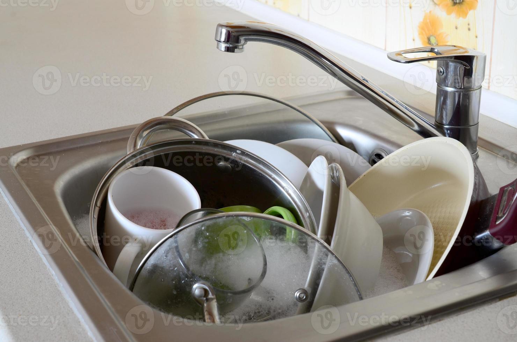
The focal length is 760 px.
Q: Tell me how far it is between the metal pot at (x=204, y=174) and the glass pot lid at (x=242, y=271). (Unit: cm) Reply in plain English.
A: That's roughly 20cm.
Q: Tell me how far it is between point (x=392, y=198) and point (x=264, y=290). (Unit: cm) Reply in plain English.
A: That's roughly 28cm.
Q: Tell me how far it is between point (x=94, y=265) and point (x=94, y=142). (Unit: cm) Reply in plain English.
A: That's roughly 27cm.
